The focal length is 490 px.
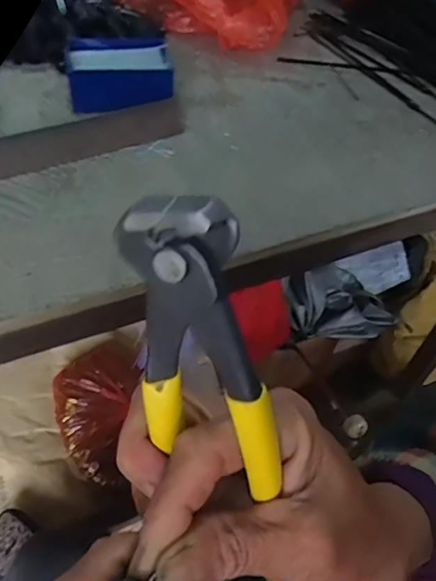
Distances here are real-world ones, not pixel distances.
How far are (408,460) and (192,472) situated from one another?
0.455 feet

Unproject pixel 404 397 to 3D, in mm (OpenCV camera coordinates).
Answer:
(392, 224, 1036)

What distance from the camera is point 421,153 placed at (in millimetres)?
544

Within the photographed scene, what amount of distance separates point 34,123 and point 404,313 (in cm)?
88.8

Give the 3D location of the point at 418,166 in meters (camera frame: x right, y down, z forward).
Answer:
(0.216, -0.133, 0.526)

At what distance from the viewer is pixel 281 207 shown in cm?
46.0

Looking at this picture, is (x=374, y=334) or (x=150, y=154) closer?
(x=150, y=154)

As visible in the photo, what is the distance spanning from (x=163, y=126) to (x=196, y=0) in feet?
0.855

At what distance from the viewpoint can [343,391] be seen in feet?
3.991

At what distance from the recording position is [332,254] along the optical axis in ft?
1.530

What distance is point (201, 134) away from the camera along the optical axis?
0.518 m

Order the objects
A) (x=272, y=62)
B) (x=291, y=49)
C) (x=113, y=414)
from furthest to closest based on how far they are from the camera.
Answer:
(x=113, y=414) > (x=291, y=49) > (x=272, y=62)

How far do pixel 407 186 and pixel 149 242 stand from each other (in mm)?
441

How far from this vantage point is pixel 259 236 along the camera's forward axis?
17.03 inches

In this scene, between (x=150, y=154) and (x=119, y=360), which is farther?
(x=119, y=360)

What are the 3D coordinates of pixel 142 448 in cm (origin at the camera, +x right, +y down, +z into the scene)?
(-2.6, 5.5, 16.9)

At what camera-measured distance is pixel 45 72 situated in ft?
1.907

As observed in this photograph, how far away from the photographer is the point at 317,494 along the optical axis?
0.167 m

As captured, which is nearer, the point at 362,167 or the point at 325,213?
the point at 325,213

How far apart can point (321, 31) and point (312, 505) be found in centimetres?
78.6

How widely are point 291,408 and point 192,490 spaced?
0.048 m

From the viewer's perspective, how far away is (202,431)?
0.161m

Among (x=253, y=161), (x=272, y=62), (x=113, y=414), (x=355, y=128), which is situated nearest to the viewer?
(x=253, y=161)
